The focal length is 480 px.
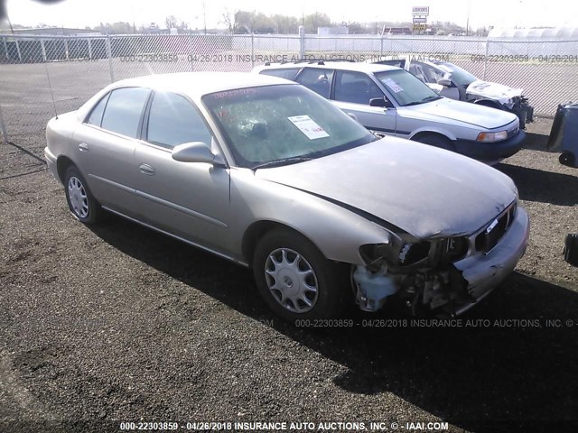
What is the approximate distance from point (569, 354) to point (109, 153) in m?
3.92

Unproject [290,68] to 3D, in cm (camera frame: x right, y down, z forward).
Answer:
(2, -244, 783)

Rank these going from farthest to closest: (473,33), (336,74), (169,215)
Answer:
(473,33) → (336,74) → (169,215)

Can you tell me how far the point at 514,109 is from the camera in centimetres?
935

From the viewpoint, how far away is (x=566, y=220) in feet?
17.1

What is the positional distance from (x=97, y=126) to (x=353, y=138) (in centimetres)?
249

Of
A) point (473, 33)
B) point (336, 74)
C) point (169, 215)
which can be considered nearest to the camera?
point (169, 215)

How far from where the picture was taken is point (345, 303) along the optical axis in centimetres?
307

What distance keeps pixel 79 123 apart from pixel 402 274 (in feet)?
12.2

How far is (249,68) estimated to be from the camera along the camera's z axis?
1653 cm

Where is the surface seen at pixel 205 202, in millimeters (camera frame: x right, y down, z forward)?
(-626, -105, 3574)

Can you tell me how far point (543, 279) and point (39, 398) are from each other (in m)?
3.73

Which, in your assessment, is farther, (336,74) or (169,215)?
(336,74)

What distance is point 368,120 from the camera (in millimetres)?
7016

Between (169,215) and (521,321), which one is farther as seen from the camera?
(169,215)

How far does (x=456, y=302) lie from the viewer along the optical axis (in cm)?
286

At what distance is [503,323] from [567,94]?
1527cm

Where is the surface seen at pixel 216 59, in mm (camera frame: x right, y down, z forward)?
(-2600, -5603, 17047)

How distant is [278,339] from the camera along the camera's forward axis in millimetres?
3180

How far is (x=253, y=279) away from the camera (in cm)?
402

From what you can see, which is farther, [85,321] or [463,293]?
[85,321]

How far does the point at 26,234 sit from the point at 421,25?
45608 millimetres

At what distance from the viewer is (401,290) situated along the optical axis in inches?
111
